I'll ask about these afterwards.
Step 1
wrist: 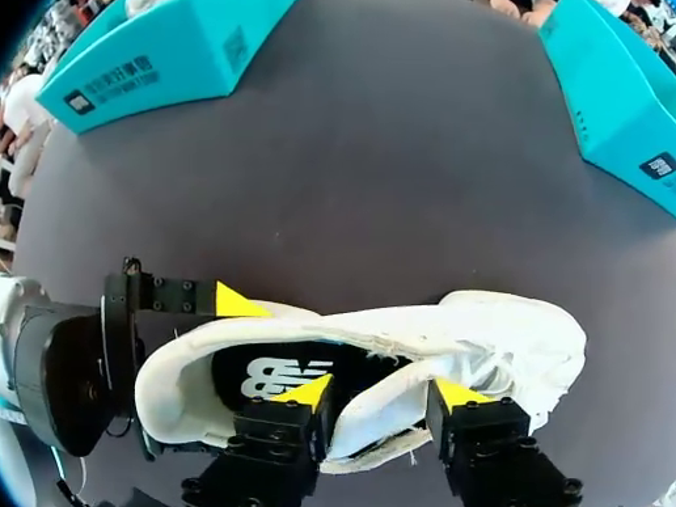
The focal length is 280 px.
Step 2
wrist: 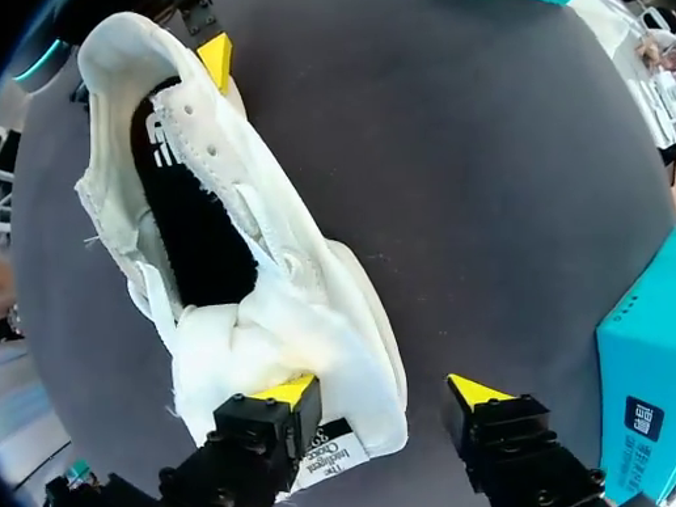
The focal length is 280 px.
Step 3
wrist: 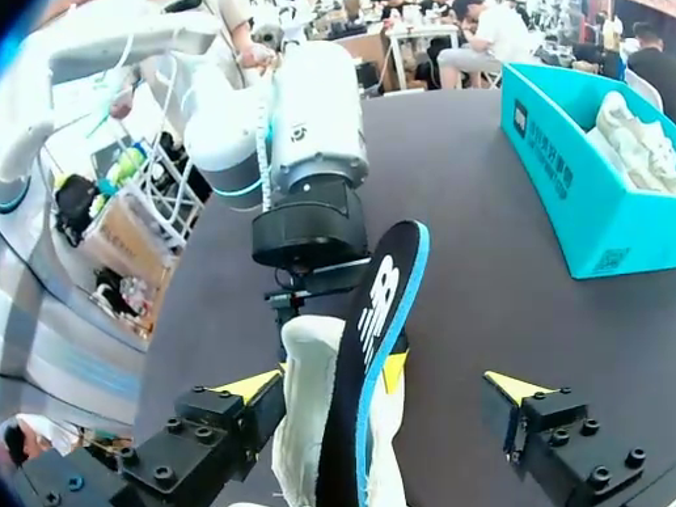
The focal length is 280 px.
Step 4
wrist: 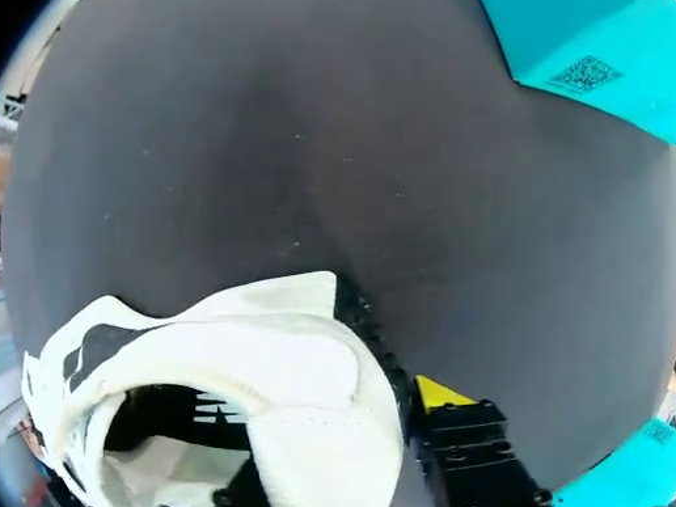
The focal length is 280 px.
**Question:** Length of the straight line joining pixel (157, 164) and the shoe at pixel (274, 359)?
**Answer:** ~15.1 centimetres.

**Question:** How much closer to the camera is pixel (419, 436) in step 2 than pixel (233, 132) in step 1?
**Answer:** 7.0 centimetres.

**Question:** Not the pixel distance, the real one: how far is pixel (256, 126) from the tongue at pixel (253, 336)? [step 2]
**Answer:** ~14.8 centimetres.

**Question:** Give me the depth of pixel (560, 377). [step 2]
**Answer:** ~17.1 centimetres.

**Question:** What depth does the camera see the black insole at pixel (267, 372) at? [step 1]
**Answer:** ~15.8 centimetres.

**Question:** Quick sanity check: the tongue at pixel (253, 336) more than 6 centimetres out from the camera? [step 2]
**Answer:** Yes.

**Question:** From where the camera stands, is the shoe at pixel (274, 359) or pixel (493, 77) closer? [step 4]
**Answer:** The shoe at pixel (274, 359).

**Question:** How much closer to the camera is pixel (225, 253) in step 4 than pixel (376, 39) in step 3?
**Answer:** 168.0 centimetres.

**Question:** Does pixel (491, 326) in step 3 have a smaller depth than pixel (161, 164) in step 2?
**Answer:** No.

